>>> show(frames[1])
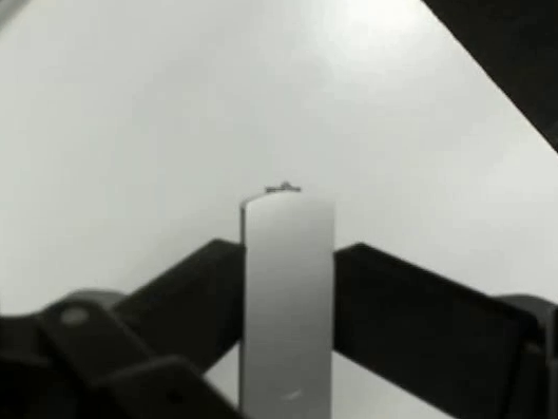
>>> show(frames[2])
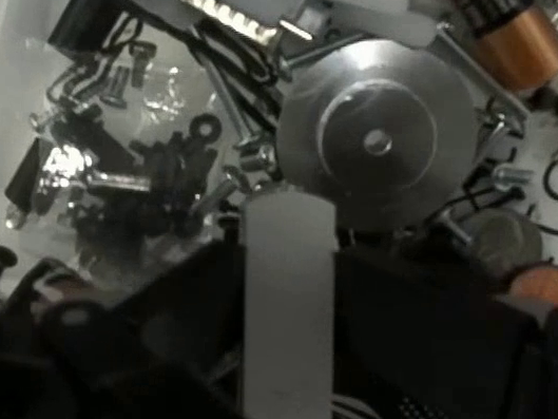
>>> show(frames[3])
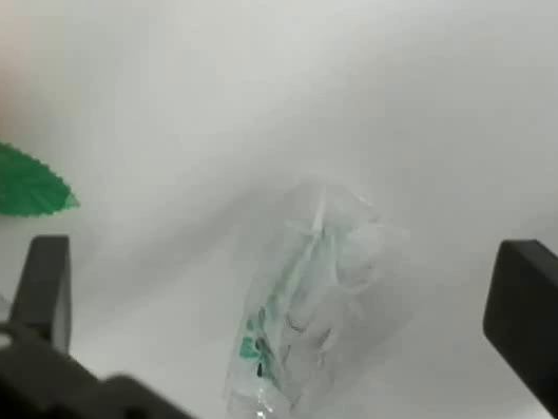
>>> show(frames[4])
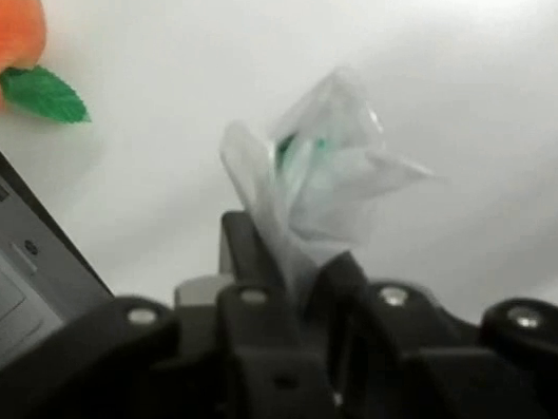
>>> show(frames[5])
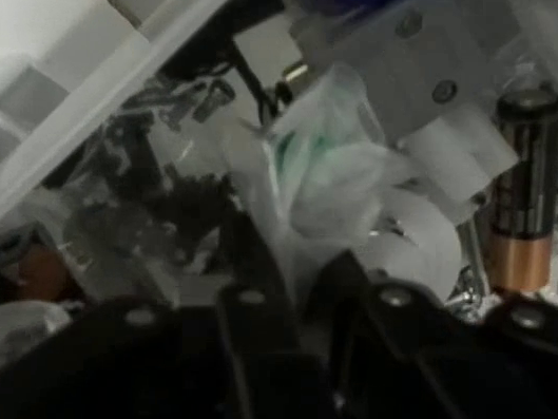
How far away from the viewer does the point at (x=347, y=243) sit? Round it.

16 centimeters

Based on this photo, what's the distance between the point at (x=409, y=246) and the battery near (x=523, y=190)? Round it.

3 centimeters

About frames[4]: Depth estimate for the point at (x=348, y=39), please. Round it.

38 centimeters

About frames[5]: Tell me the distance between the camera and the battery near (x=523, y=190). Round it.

19 centimeters

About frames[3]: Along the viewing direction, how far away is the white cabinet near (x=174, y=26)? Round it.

25 centimeters

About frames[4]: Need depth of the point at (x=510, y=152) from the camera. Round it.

39 centimeters

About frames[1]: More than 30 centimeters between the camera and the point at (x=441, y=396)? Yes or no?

No

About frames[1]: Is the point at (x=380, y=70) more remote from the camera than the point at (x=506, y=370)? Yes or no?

Yes

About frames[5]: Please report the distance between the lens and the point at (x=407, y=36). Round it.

18 centimeters

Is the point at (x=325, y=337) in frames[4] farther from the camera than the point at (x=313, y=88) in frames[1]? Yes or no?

No

